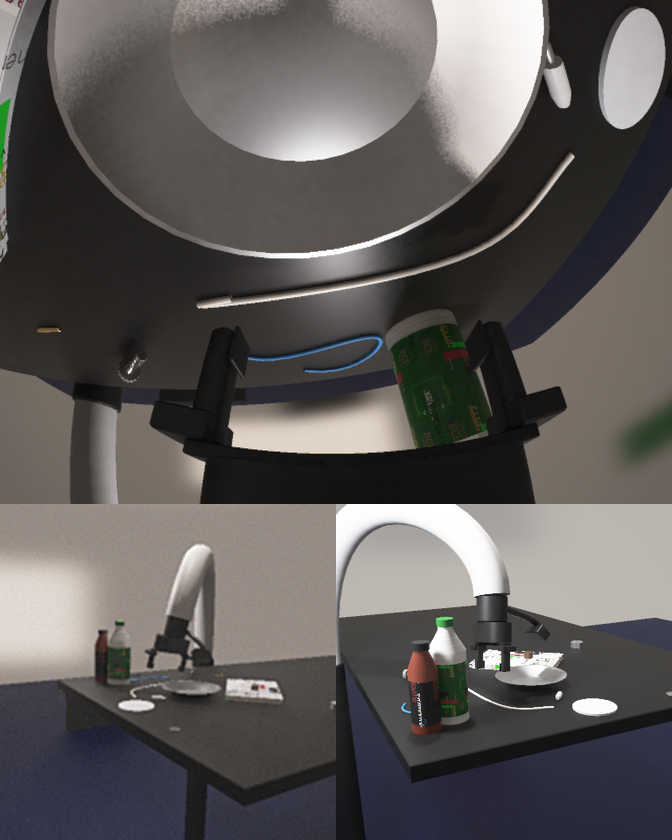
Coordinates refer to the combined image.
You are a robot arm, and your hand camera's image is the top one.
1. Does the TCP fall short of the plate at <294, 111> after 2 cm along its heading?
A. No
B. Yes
B
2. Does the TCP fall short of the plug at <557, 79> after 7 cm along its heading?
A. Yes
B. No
B
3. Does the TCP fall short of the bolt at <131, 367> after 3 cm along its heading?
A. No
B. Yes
A
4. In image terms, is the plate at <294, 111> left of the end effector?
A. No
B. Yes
B
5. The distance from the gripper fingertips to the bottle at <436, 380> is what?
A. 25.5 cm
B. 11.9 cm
B
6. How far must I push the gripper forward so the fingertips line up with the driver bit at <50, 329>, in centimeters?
1.2 cm
